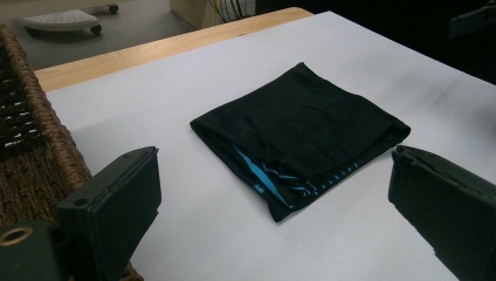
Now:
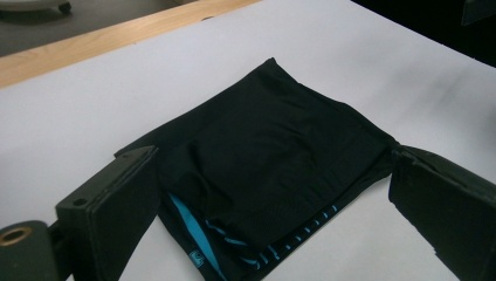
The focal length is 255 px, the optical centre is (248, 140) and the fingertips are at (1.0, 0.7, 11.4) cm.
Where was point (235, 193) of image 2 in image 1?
[284, 148]
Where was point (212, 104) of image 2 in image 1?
[258, 93]
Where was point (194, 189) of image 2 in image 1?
[255, 143]
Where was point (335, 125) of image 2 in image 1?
[353, 108]
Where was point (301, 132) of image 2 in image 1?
[328, 112]
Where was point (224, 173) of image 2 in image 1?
[274, 136]
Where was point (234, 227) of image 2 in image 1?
[288, 164]
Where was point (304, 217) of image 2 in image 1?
[337, 163]
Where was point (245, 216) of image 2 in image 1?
[294, 159]
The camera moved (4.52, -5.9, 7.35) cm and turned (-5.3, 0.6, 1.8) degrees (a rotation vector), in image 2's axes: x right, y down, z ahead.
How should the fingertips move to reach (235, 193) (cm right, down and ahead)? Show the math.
Match in image 1: (284, 148)
Lens distortion: small
With the camera's turn undone = (284, 148) rotated by (5.3, -0.6, -1.8) degrees = (281, 123)
Shift in y = 123 - 193 = -70 px
Pixels from centre = 123 - 140 = -17 px
Depth = (focal length * move down - pixels from centre * move ahead) / shift = (255 * (-5.9) - (-17) * 7.35) / (-70) = (-1504.5 - (-124.95)) / (-70) = -1379.55 / (-70) = 19.7 cm
Right of the camera = (x - centre x) * depth / focal length = (235 - 248) * 19.7 / 255 = -1.0 cm
Down from the camera = (y - centre y) * depth / focal length = (193 - 140) * 19.7 / 255 = 4.1 cm
From the fingertips = (right, down, depth) - fingertips = (-1.0, 4.1, 19.7) - (1.0, 0.7, 11.4) = (-2.0, 3.4, 8.3) cm
Between the fingers? no
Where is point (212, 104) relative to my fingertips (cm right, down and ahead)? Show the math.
Match in image 1: (258, 93)
Lens distortion: small
With the camera's turn undone = (258, 93) rotated by (5.3, -0.6, -1.8) degrees = (254, 68)
Shift in x = 254 - 212 = 42 px
Pixels from centre = 254 - 248 = 6 px
Depth = (focal length * move right - pixels from centre * move ahead) / shift = (255 * 4.52 - 6 * 7.35) / 42 = (1152.6 - 44.1) / 42 = 1108.5 / 42 = 26.4 cm
Right of the camera = (x - centre x) * depth / focal length = (212 - 248) * 26.4 / 255 = -3.7 cm
Down from the camera = (y - centre y) * depth / focal length = (104 - 140) * 26.4 / 255 = -3.7 cm
From the fingertips = (right, down, depth) - fingertips = (-3.7, -3.7, 26.4) - (1.0, 0.7, 11.4) = (-4.7, -4.4, 15.0) cm
Between the fingers? no
